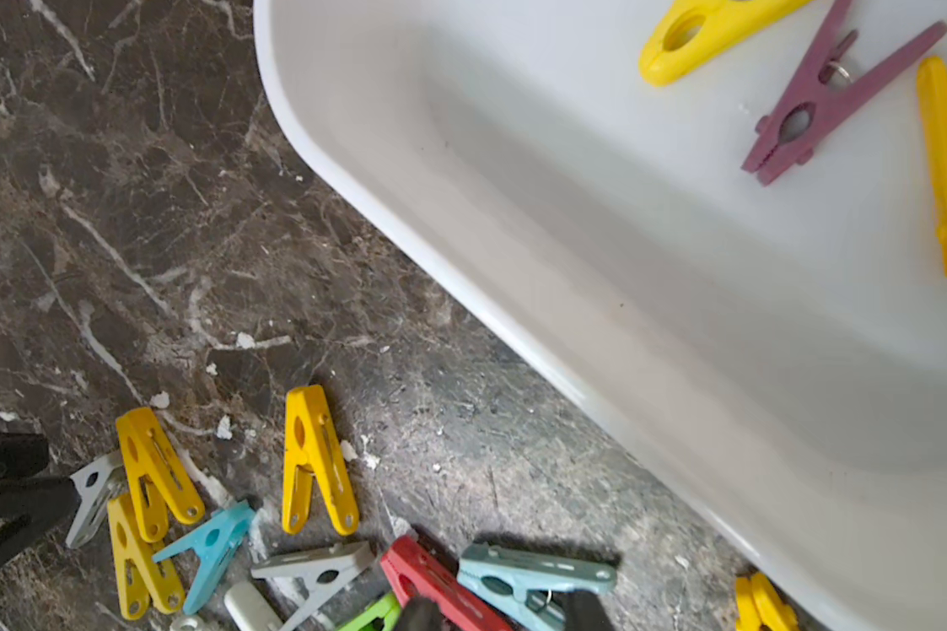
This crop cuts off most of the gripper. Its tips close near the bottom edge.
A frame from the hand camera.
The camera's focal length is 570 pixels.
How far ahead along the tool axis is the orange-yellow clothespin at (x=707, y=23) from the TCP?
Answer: 11.2 centimeters in the pointing direction.
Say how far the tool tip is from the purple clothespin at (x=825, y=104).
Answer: The fingertips are 14.4 centimeters from the purple clothespin at (x=825, y=104).
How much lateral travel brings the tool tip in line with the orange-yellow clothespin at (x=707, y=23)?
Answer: I'd say 5.6 centimeters to the right.
